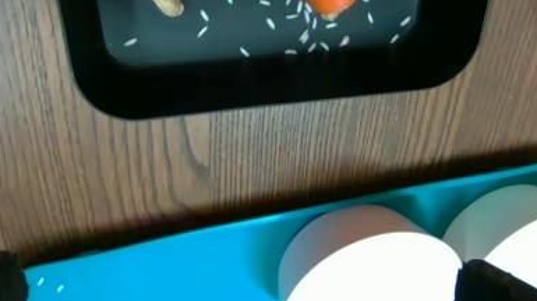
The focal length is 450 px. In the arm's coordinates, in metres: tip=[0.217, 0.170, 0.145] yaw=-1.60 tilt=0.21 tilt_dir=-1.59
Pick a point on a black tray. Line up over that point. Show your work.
Black tray: at (182, 74)
Going straight down, the gripper lands at: (176, 55)
Gap right in the image ≈ 0.001 m
Gap up in the image ≈ -0.009 m
Image right, in the arm's axes = (cos(yaw), sin(yaw)) = (cos(-1.60), sin(-1.60)) = (-0.029, -1.000)
Image up, in the arm's axes = (-sin(yaw), cos(yaw)) = (1.000, -0.029)
Move = gap right * image right + gap up * image up = 0.001 * (-0.029, -1.000) + (-0.009) * (1.000, -0.029) = (-0.009, -0.001) m
Goal = tip + move = (0.217, 0.170) + (-0.009, -0.001) = (0.208, 0.169) m
Distance to move = sqrt((-0.009)^2 + (-0.001)^2) = 0.009 m
Already lined up (within 0.02 m)? 0.009 < 0.02, so yes
